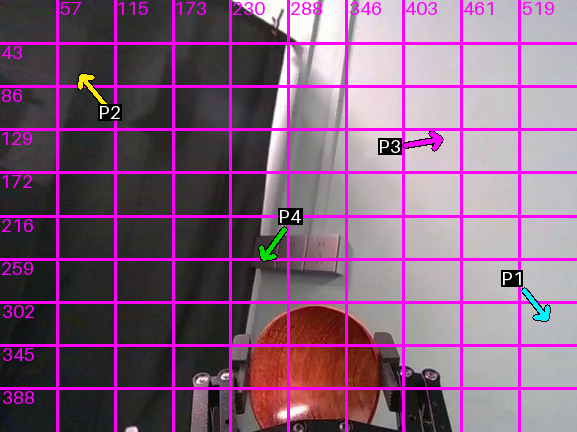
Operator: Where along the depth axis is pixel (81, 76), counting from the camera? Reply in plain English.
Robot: Pixel (81, 76) sits about 74.7 cm away.
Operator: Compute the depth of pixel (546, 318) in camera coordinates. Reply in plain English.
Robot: Pixel (546, 318) sits about 55.9 cm away.
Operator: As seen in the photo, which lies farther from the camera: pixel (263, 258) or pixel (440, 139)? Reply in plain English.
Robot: Pixel (263, 258) is deeper.
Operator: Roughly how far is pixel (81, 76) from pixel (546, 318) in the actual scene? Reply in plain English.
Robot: It's about 98.4 cm.
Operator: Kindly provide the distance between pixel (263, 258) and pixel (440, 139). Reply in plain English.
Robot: Roughly 50.3 cm in a straight line.
